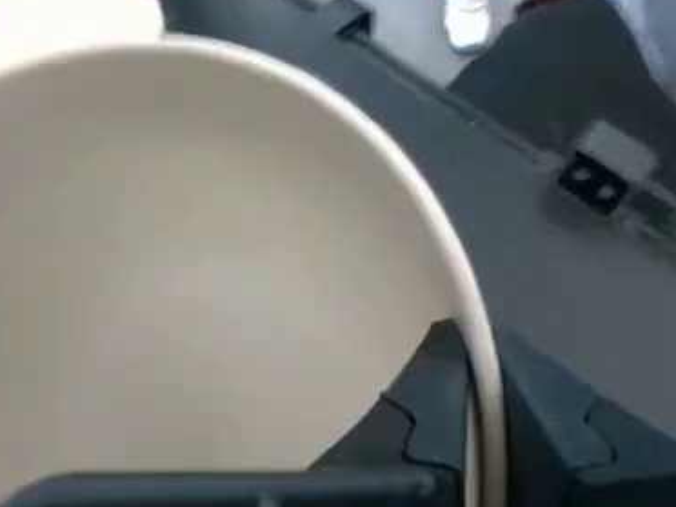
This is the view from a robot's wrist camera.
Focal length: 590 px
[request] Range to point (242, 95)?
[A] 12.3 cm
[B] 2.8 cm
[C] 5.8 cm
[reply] [A] 12.3 cm
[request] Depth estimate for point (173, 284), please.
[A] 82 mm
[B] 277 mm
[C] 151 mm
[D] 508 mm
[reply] [C] 151 mm
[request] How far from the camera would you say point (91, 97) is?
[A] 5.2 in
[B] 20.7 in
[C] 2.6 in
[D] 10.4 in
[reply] [A] 5.2 in
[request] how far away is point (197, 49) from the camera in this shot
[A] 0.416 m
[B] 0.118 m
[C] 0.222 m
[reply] [B] 0.118 m
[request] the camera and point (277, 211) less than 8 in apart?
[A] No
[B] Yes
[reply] [B] Yes
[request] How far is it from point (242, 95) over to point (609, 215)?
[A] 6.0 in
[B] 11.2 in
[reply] [B] 11.2 in
